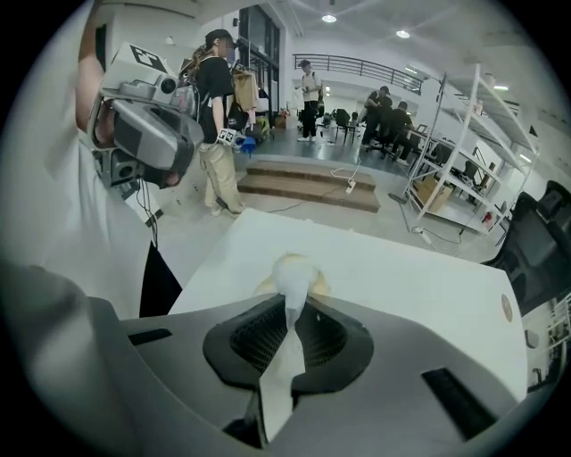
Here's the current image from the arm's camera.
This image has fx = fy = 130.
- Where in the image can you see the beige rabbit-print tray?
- beige rabbit-print tray not found
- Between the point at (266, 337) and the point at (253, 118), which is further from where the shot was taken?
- the point at (253, 118)
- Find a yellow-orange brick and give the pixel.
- yellow-orange brick not visible
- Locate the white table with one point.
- (402, 268)
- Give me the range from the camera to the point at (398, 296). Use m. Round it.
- 0.1 metres
